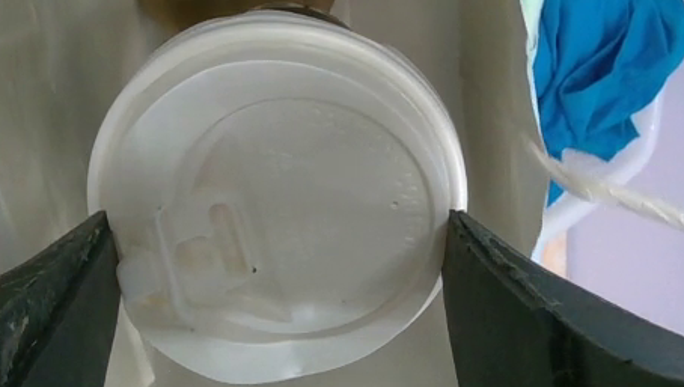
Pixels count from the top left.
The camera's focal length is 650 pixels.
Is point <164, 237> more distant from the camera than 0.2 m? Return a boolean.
false

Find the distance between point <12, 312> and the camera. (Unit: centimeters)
8.7 cm

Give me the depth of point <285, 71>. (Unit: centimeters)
12.9 cm

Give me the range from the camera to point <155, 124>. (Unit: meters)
0.129 m

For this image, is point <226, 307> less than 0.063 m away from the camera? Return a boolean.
false

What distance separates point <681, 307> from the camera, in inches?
28.8 in

